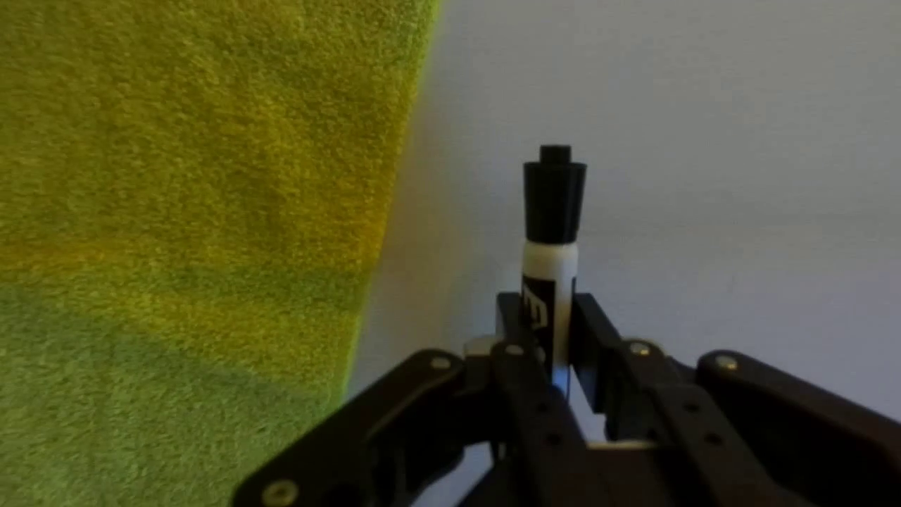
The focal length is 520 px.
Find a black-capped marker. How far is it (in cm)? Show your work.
Location: (553, 205)
Opposite edges: (540, 351), (556, 145)
Size in the image = sqrt((556 - 540)^2 + (351 - 145)^2) = 207 px
Actual size: about 6.1 cm
Depth = focal length * actual size / size in the image = 520 * 6.1 / 207 = 15.3 cm
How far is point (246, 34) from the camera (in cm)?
16.7
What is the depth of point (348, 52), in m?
0.171
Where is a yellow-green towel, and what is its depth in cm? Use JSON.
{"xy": [177, 177], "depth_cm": 17.4}
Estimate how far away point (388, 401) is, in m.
0.106
